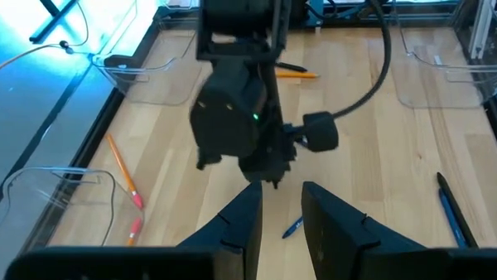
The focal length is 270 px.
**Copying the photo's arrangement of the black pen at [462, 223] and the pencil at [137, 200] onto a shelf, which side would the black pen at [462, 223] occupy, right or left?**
right

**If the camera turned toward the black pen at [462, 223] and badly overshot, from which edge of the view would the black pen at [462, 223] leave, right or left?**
left

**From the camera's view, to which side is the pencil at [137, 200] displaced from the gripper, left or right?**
left

